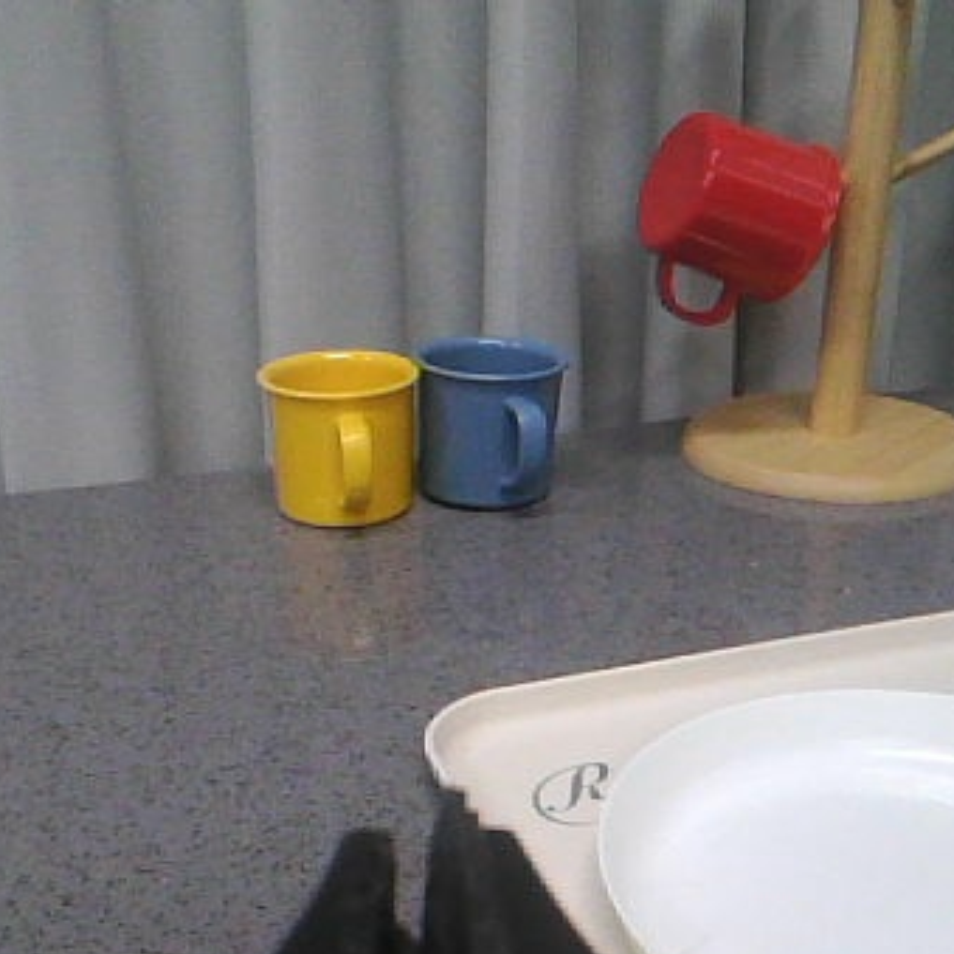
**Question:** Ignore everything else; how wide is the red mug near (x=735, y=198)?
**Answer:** About 88 millimetres, judging by the image.

